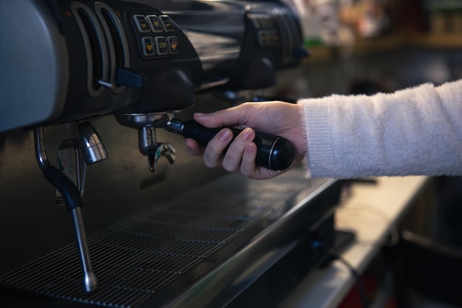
### For my lab report, what is the width of the black portafilter handle?
approx. 0.039m

### need width of the control panel at (155, 35)
approx. 0.062m

### How long would the black portafilter handle be if I held it up to a ruler?
approx. 0.167m

